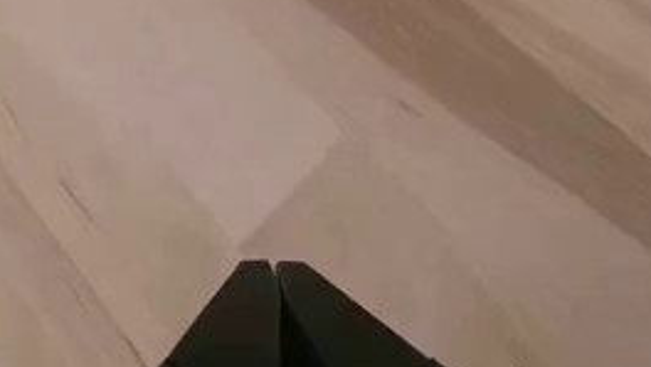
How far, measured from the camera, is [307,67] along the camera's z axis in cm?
23.7

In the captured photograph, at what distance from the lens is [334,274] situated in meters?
0.227

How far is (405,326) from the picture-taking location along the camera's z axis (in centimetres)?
22.0

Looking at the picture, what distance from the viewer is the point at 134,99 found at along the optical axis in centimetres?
25.5

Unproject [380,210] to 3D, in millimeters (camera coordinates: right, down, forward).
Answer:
(14, 7, 225)

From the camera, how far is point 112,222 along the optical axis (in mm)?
252

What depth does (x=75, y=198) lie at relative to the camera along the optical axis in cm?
25.7

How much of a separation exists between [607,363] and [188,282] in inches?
4.55

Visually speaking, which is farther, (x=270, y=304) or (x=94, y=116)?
(x=94, y=116)

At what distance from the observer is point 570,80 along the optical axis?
0.214 metres

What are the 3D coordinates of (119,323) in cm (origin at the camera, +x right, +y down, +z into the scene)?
(-6.6, 4.5, 24.7)

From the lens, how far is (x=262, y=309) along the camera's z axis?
8.9cm

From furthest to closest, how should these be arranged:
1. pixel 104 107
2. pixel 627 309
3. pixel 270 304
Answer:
pixel 104 107, pixel 627 309, pixel 270 304

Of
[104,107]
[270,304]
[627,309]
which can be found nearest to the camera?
[270,304]

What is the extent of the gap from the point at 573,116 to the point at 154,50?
128mm

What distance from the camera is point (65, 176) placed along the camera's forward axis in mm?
260

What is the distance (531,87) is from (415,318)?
0.068m

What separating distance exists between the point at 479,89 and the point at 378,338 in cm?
14.8

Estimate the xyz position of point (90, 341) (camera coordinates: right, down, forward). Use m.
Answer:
(-0.076, 0.051, 0.249)

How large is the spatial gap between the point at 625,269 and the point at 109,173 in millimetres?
152

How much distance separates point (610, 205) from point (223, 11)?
0.408ft

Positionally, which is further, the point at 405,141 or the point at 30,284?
the point at 30,284
